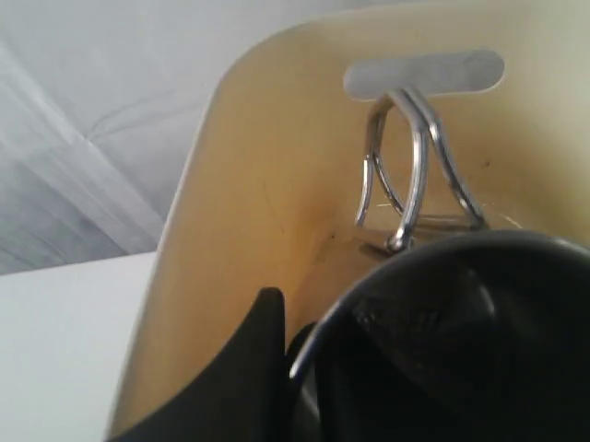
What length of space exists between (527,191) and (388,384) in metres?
0.221

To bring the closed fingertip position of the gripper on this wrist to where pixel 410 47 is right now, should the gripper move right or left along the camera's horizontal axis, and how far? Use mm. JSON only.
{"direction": "right", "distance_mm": 54}

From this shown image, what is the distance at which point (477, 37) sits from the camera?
209mm

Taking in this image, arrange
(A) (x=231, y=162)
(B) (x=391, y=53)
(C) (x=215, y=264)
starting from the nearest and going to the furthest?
(C) (x=215, y=264), (A) (x=231, y=162), (B) (x=391, y=53)

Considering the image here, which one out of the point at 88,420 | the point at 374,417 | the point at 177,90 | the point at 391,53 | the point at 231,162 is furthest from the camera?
the point at 177,90

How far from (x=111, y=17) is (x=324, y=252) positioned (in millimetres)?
185

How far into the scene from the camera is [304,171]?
253 millimetres

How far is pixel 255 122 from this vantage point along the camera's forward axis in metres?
0.216

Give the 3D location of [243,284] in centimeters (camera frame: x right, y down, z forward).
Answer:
(-2.2, 3.7, 20.0)

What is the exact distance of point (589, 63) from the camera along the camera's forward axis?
0.633 feet

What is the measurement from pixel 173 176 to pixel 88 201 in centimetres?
8.4

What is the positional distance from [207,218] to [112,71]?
167mm

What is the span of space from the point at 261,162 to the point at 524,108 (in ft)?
0.436

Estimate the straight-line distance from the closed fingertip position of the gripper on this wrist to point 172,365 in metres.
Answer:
0.050

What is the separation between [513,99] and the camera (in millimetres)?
227

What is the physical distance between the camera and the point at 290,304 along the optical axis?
25.0 centimetres

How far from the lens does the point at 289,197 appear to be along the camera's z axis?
249mm

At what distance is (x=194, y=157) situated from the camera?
17.4 centimetres

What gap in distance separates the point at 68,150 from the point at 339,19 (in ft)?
0.785

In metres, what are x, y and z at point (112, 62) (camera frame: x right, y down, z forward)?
(-0.113, -0.087, 0.286)

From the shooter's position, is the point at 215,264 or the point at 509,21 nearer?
the point at 215,264

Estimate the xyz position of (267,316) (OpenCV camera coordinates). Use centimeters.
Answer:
(-0.6, 2.5, 9.8)

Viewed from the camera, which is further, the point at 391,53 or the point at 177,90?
the point at 177,90

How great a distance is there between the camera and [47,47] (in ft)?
0.904

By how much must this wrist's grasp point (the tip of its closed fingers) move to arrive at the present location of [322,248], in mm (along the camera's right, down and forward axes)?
(16, -2, 160)

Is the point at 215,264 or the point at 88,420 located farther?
the point at 88,420

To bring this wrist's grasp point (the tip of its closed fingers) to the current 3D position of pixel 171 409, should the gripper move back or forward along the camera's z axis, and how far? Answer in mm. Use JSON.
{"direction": "back", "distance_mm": 53}
